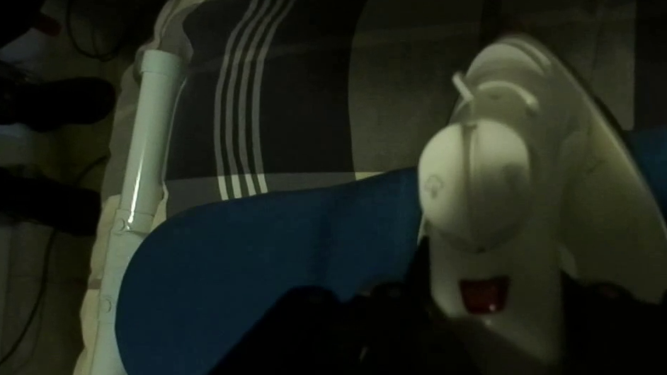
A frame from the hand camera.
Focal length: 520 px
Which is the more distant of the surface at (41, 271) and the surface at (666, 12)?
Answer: the surface at (41, 271)
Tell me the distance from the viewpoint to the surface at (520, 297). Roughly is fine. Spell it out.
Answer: one hundred twenty-three millimetres
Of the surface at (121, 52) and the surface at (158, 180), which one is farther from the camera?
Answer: the surface at (121, 52)
